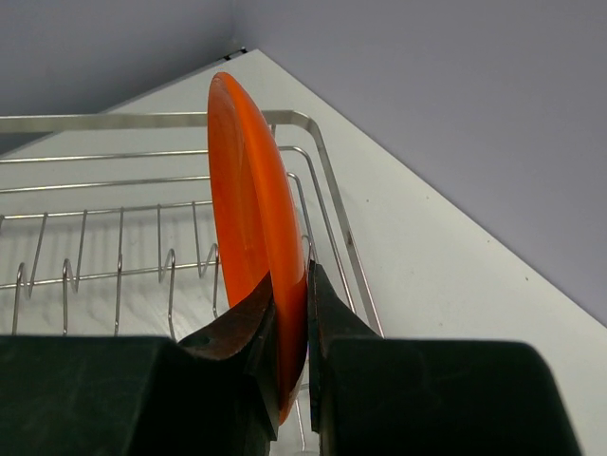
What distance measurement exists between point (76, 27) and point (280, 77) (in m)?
0.23

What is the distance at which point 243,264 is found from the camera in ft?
0.72

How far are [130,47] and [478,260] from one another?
0.45m

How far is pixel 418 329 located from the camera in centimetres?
33.6

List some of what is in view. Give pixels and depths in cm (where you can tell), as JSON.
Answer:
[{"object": "orange round plate", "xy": [245, 204], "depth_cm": 20.7}, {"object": "wire dish rack", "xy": [142, 121]}]

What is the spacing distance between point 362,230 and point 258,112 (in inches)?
10.71

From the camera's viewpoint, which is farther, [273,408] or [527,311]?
[527,311]

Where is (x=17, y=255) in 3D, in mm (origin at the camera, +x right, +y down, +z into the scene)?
(-247, 24, 309)

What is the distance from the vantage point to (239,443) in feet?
0.20

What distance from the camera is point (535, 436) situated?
0.095 ft

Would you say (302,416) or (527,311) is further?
(527,311)

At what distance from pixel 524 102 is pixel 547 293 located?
196 mm

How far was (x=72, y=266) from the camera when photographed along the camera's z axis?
312 millimetres

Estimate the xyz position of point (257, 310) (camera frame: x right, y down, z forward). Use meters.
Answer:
(-0.014, 0.021, 0.095)

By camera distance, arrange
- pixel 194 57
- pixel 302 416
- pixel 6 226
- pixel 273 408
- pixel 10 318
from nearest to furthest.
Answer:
pixel 302 416, pixel 273 408, pixel 10 318, pixel 6 226, pixel 194 57

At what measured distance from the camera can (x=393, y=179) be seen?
16.74 inches

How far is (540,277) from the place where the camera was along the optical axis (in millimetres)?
387

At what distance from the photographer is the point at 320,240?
0.37m
